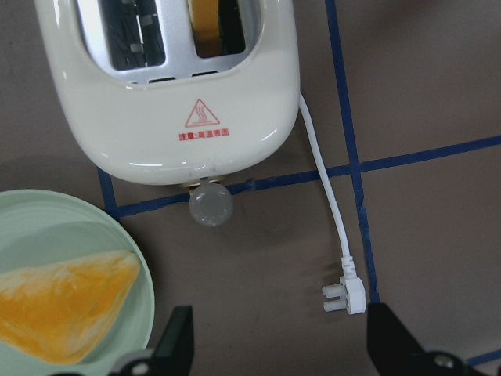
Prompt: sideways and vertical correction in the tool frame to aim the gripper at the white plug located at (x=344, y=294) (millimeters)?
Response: 78 mm right, then 63 mm down

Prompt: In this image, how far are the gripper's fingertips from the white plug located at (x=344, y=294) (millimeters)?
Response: roughly 214 mm

